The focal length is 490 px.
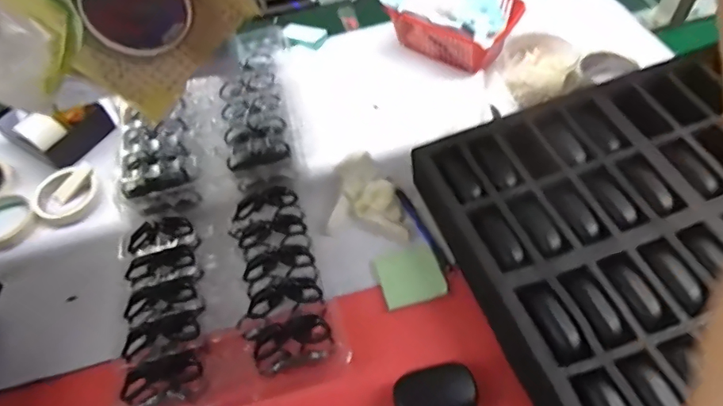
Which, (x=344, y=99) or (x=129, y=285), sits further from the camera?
(x=344, y=99)

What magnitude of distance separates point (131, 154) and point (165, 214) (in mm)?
102

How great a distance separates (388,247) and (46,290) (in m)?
0.484

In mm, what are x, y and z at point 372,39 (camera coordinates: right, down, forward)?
(22, -307, 919)

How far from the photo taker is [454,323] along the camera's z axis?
579 mm

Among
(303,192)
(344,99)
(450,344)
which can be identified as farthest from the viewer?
(344,99)

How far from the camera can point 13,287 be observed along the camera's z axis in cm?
69.4

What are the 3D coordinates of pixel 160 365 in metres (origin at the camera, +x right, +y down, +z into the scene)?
(-0.219, 0.178, 0.535)

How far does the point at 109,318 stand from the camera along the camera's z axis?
0.653 m

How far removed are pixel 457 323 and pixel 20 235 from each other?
2.094 feet

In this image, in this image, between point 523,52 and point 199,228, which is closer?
point 199,228

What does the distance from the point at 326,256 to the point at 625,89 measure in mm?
477

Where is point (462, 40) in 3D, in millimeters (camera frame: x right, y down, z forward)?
(165, -265, 801)

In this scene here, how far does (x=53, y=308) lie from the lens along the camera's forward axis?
2.179ft

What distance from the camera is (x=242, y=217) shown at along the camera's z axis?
0.651 meters

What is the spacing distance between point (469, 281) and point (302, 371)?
22.6 cm

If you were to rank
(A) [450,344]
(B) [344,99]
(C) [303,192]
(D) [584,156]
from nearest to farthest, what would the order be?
(A) [450,344] < (D) [584,156] < (C) [303,192] < (B) [344,99]

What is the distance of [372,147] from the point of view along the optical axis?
77.3cm

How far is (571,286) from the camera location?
20.79 inches

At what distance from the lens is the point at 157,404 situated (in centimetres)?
53.2

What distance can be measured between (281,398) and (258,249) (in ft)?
0.603

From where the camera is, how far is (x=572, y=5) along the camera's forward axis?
2.998 ft

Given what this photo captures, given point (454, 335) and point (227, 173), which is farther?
point (227, 173)
